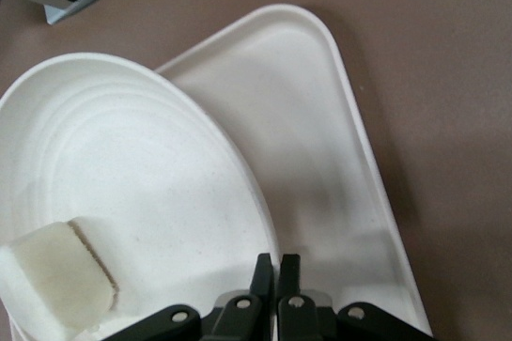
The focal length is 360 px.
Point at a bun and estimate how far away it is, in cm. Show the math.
Pixel: (56, 282)
Endpoints: (22, 235), (82, 331)
Apparent span = √((82 - 22)² + (331 - 235)²) = 113 px
True span ≈ 6.2 cm
Distance from the camera = focal length × true span / apparent span = 360 × 6.2 / 113 = 19.8 cm
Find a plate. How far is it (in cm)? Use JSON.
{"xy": [142, 169], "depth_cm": 19.6}
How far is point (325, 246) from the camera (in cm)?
17.7
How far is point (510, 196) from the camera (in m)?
0.14
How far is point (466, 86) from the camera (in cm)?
14.9
